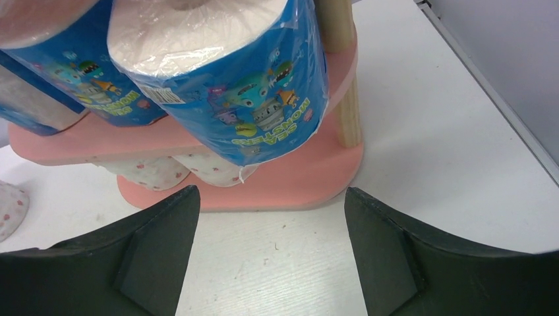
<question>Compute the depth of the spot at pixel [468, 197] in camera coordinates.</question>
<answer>33cm.</answer>
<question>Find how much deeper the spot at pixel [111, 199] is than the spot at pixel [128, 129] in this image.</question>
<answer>23cm.</answer>
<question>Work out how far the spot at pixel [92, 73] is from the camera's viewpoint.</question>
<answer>20cm.</answer>
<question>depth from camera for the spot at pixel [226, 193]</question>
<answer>39cm.</answer>
